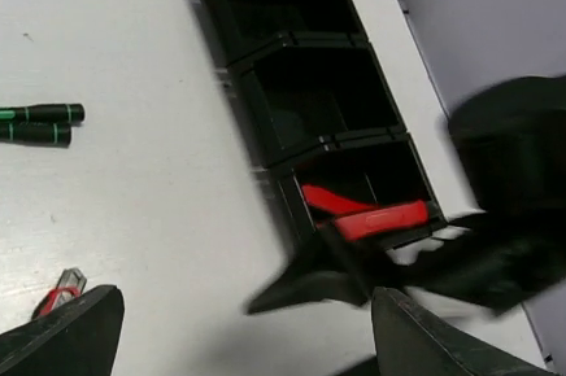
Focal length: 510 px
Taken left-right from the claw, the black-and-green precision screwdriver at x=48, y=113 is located 18.2 cm to the left.
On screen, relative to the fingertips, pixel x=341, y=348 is lower.
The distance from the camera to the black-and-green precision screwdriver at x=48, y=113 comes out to 43.8 cm.
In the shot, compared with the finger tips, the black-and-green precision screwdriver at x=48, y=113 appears higher.
